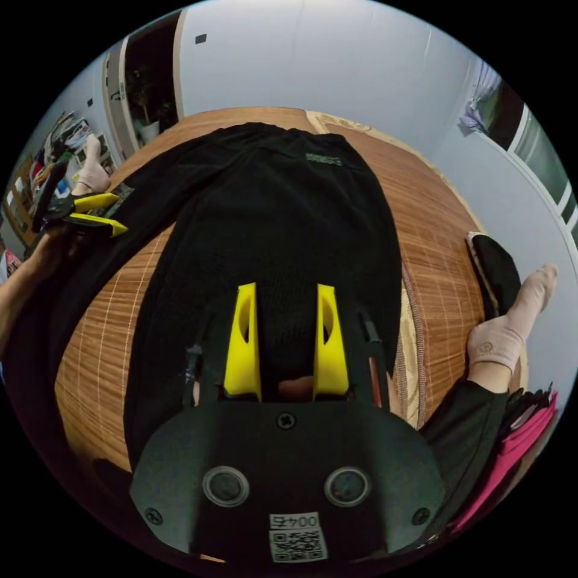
**Depth of the point at (244,266) from the viewer, in inches? Return JSON.**
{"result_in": 7.7}

**What depth would a depth sensor at the camera report for the point at (330,232), in inches? Return JSON.**
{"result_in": 8.9}

**How far does the camera sit from the point at (192,230), in inches? Return JSON.**
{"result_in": 8.1}

